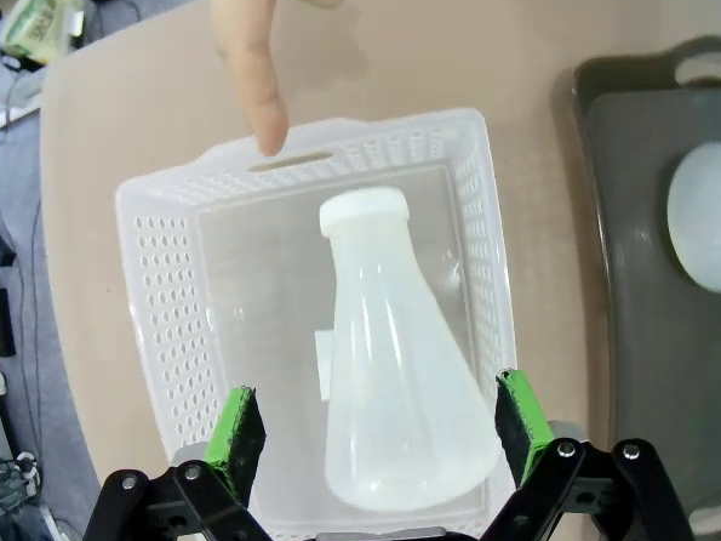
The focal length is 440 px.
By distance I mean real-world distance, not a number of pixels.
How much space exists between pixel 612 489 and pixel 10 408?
2063 millimetres

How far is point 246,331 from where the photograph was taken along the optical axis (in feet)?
1.00

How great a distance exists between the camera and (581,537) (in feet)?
0.94

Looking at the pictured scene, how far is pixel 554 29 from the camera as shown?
0.26 meters

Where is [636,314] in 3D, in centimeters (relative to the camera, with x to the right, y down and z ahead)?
(19.3, 3.1, 26.5)

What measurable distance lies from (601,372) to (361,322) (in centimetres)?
18.2

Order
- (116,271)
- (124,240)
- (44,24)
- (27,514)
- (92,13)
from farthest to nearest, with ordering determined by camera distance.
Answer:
(27,514) > (92,13) > (44,24) > (116,271) > (124,240)

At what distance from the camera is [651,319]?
26.3cm

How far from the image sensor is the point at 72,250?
324 millimetres

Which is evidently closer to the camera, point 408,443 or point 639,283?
point 408,443

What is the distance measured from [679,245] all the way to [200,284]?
33.9 cm

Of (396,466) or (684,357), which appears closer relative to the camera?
(396,466)

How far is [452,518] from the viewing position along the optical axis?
0.29 meters

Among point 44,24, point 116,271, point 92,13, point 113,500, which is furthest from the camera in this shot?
point 92,13

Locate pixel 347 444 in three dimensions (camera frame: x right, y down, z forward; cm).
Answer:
(-0.7, 9.0, 21.5)

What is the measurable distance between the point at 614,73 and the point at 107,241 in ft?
1.31

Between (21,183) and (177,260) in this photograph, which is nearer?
(177,260)

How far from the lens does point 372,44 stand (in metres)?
0.28

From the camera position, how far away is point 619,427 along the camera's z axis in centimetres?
27.1

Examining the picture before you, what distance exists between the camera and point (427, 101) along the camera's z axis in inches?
10.92

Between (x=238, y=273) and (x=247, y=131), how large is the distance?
0.10 m

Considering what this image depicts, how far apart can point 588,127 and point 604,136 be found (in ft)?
0.04

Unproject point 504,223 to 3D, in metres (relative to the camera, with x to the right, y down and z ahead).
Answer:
(0.095, -0.031, 0.278)
